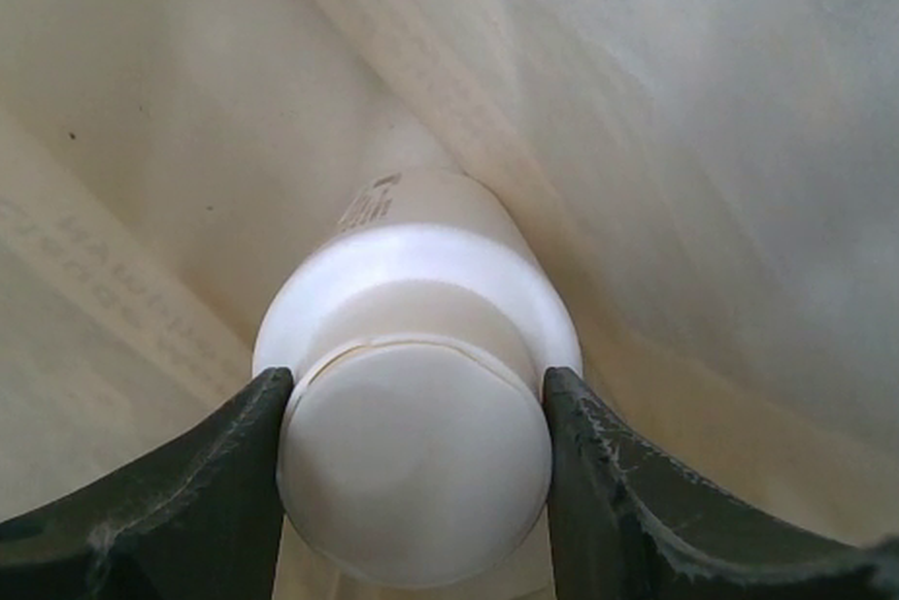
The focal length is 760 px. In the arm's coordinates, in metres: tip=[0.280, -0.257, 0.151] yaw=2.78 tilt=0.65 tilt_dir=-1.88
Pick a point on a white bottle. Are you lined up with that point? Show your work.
White bottle: pixel (414, 470)
Going straight down, the gripper lands at: (422, 385)
Offset right in the picture ≈ 0.001 m
Offset up in the picture ≈ -0.005 m
Picture right, in the arm's axes = (cos(yaw), sin(yaw)) = (cos(2.78), sin(2.78)) = (-0.935, 0.354)
Picture up, in the arm's axes = (-sin(yaw), cos(yaw)) = (-0.354, -0.935)
Move = offset right × picture right + offset up × picture up = 0.001 × (-0.935, 0.354) + (-0.005) × (-0.354, -0.935) = (0.001, 0.005) m
Goal = tip + move = (0.280, -0.257) + (0.001, 0.005) = (0.281, -0.252) m
Distance to move = √(0.001² + 0.005²) = 0.005 m
Lined up (within 0.02 m)? 0.005 < 0.02, so yes
